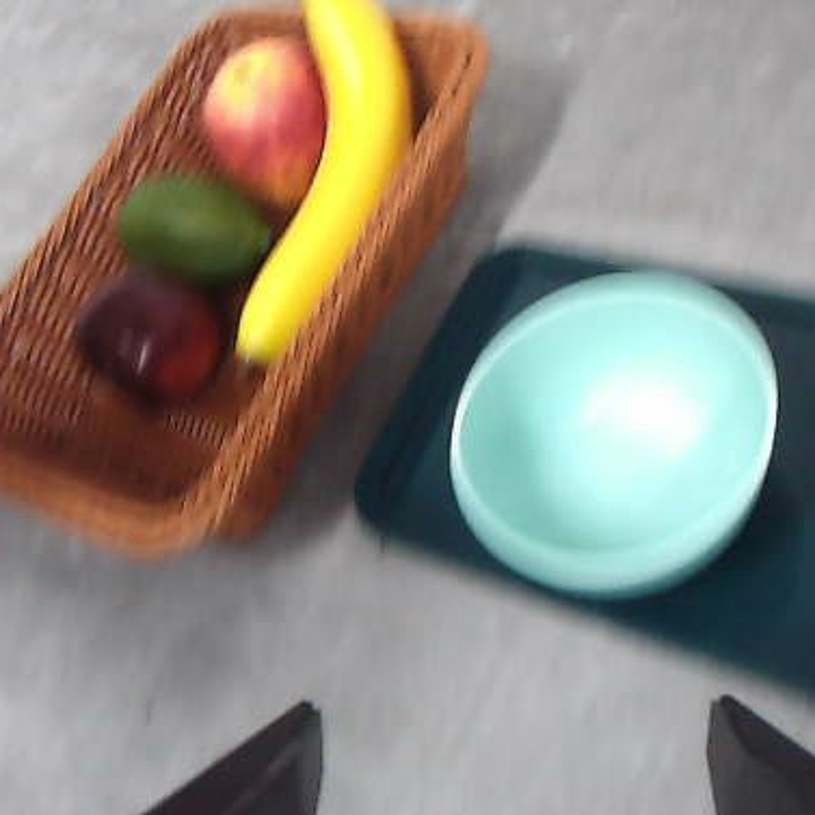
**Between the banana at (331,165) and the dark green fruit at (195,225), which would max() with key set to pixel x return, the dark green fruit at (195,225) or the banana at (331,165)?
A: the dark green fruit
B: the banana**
B

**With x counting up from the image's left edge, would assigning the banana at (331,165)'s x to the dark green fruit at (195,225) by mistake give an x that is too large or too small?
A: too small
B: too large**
B

